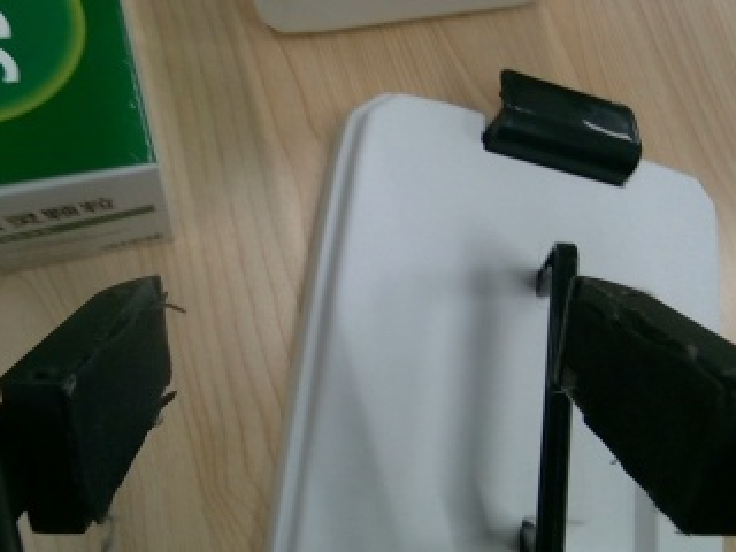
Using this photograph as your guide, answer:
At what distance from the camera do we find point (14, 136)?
11.0 centimetres

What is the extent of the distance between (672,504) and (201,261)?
16.4cm

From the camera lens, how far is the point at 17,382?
0.058m

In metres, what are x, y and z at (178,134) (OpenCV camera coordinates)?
(-0.077, -0.058, 0.197)

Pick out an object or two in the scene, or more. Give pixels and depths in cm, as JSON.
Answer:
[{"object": "white lid", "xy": [435, 380], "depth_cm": 18.5}]

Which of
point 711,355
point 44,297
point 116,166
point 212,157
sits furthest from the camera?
point 212,157

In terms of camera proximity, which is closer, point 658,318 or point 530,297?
point 658,318

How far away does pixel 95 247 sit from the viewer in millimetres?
166

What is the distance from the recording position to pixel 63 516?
6.4 centimetres

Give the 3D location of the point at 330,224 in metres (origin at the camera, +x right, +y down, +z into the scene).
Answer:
(-0.015, -0.020, 0.193)

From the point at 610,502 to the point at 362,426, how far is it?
0.109 m

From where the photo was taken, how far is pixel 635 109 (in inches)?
10.87

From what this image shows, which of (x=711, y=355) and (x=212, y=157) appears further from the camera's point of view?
(x=212, y=157)

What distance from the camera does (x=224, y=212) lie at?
197 millimetres

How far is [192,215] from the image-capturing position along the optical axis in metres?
0.193

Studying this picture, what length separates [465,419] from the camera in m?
0.186

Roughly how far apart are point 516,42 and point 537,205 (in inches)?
4.01

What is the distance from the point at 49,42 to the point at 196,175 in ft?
0.272
